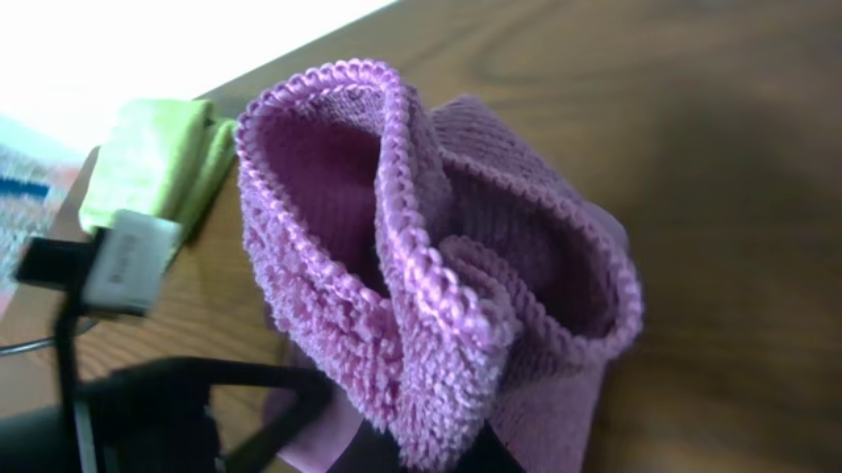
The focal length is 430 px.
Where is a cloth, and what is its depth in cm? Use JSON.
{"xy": [445, 275], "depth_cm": 6.4}
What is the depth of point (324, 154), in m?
0.106
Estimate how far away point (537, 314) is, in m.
0.074
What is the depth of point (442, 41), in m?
0.297
